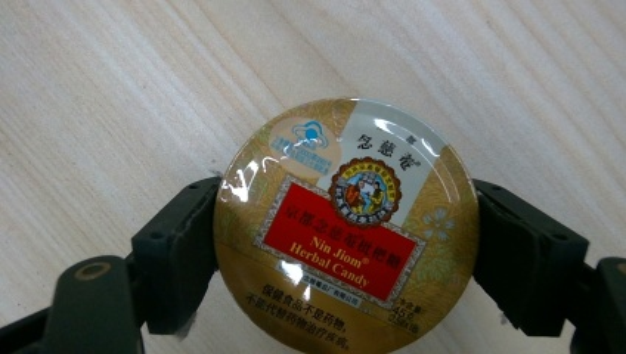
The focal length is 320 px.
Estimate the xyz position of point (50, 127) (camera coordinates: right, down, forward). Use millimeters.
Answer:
(-86, -16, 105)

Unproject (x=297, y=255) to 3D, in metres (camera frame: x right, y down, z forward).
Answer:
(-0.003, 0.018, 0.072)

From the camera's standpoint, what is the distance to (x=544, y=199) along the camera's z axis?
4.15 inches

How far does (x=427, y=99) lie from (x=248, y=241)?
2.82 inches

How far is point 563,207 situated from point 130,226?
145 mm

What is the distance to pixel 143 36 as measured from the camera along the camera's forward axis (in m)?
0.10

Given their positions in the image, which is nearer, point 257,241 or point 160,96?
point 257,241

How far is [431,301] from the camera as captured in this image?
73mm

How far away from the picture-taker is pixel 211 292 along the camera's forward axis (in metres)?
0.11

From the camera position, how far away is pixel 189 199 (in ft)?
0.26

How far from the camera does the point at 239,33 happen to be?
10.2cm

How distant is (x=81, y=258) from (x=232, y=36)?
91mm

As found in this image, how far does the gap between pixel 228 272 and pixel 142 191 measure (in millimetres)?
52

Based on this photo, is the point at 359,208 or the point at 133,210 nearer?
the point at 359,208

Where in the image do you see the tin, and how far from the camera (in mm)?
(346, 224), 71 mm

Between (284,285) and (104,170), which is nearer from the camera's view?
(284,285)

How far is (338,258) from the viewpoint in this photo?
2.84 inches

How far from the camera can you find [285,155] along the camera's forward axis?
0.07 m
